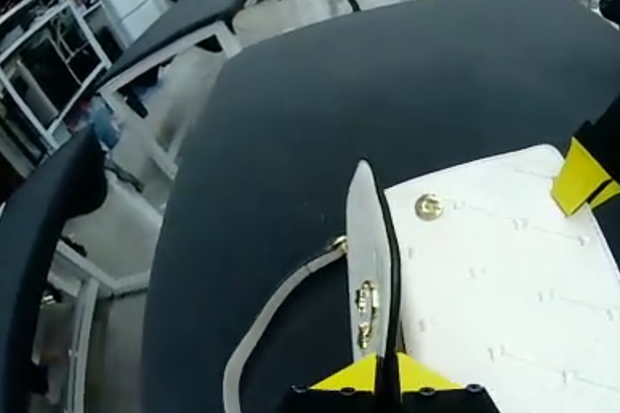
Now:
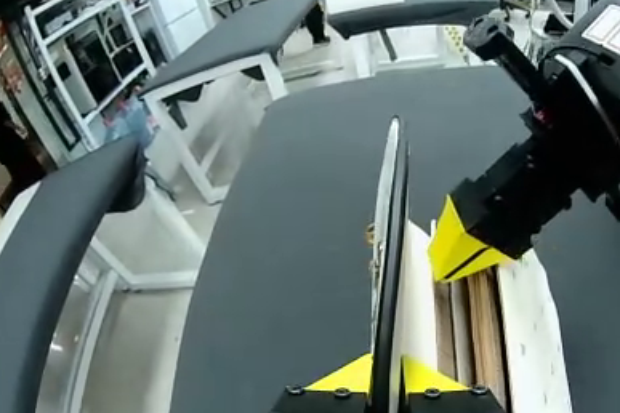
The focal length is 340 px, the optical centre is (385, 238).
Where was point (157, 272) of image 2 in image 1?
[137, 273]
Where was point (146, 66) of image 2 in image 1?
[104, 64]
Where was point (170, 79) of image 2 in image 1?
[124, 66]
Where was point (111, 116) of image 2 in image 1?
[74, 121]
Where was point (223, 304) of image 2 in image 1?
[184, 298]
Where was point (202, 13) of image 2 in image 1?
[155, 2]
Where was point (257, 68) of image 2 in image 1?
[212, 38]
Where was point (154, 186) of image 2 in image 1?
[117, 179]
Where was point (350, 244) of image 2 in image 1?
[332, 197]
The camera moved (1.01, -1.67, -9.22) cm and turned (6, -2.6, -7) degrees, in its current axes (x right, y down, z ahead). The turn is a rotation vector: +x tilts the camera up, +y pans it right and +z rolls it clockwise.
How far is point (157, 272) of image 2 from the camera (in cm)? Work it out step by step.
Same point in image 1: (137, 273)
Lens distortion: too large to triangulate
Depth ≈ 149.6 cm
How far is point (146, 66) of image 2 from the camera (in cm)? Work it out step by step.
Same point in image 1: (104, 64)
Lens distortion: too large to triangulate
Depth ≈ 270.3 cm
